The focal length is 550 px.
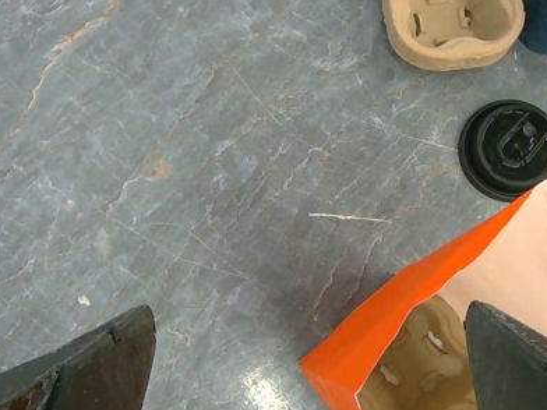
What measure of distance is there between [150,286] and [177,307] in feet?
0.097

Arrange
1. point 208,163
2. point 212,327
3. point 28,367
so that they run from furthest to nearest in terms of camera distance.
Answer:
point 208,163
point 212,327
point 28,367

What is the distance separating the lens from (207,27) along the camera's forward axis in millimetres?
508

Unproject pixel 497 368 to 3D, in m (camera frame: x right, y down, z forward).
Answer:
(0.051, 0.037, 0.118)

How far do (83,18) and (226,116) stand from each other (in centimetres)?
16.2

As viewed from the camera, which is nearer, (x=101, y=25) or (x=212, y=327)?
(x=212, y=327)

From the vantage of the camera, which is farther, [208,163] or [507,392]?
[208,163]

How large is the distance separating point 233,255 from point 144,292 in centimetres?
8.0

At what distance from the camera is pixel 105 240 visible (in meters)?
0.473

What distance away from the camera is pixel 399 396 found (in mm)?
416

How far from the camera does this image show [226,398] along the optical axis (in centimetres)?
43.7

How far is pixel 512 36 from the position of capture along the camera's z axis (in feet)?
1.381

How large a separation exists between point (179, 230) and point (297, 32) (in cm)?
20.5

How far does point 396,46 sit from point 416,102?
60 mm

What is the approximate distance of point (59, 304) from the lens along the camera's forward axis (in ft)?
1.523

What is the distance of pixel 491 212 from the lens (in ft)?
1.488

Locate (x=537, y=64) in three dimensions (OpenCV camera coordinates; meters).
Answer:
(0.235, -0.125, 0.479)

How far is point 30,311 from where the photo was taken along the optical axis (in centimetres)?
46.5

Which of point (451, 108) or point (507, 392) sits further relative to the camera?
point (451, 108)

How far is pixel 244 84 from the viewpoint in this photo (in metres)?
0.494

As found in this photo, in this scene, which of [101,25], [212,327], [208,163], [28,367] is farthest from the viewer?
[101,25]

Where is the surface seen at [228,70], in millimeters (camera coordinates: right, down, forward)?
(-39, -118, 498)

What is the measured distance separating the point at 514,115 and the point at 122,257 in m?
0.352
